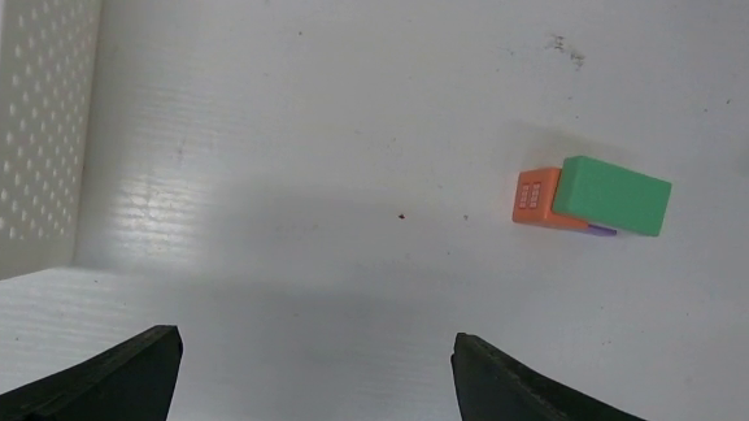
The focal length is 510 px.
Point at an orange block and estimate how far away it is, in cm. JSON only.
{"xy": [536, 183], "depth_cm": 27.9}
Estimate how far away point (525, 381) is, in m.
0.102
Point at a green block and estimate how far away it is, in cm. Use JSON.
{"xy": [600, 192], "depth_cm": 25.9}
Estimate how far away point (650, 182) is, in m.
0.263
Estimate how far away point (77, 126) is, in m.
0.228
